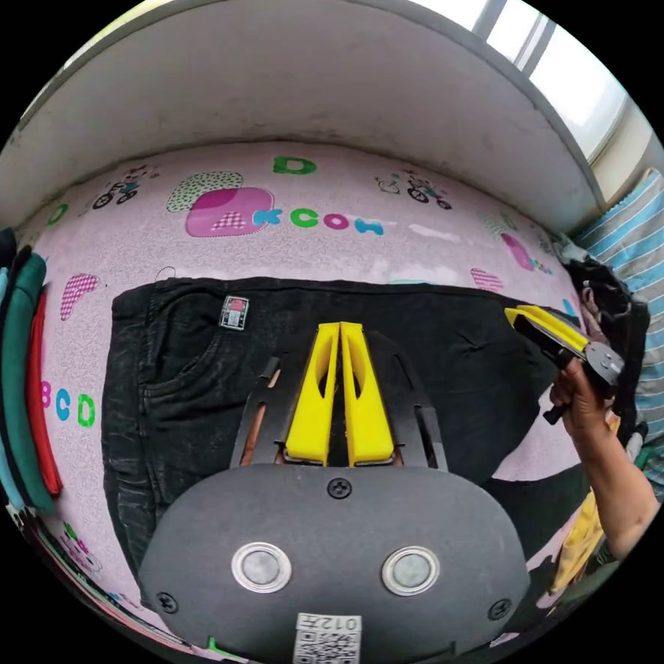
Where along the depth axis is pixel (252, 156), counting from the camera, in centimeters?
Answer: 42.4 centimeters
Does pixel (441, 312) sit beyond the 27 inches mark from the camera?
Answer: no
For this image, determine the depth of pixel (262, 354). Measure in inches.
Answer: 9.3 inches
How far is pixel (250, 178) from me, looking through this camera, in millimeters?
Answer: 386 millimeters
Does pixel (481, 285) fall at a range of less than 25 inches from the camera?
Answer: yes
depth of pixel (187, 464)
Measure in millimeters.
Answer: 168 millimeters
